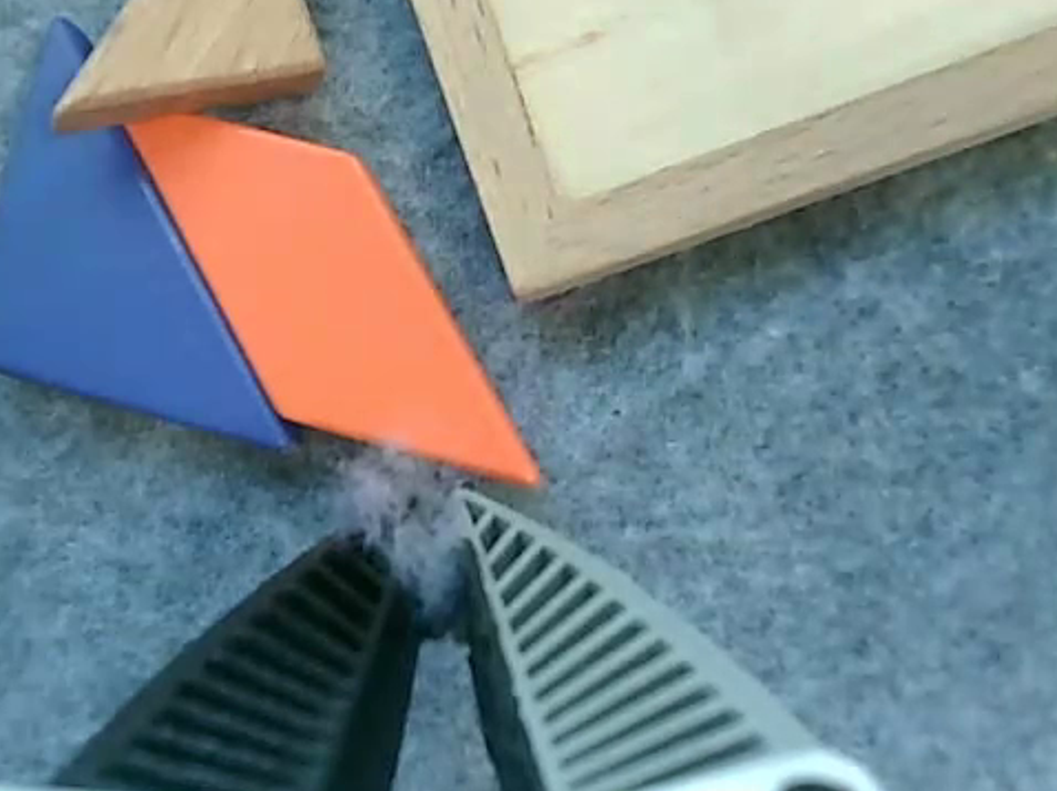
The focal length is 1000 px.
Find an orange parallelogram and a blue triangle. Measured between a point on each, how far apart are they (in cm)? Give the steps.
Orange parallelogram: at (354, 347), depth ≈ 12.6 cm
Blue triangle: at (89, 303), depth ≈ 12.9 cm
Difference in the image plane ≈ 3.5 cm
Depth difference = 12.9 − 12.6 = 0.3 cm
Total distance = √(difference in the image plane² + depth difference²) = √(3.5² + 0.3²) = 3.5 cm
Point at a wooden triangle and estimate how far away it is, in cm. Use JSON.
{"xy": [217, 29], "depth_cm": 12.6}
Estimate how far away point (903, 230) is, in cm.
13.0
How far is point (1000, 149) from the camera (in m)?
0.13
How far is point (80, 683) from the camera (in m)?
0.14
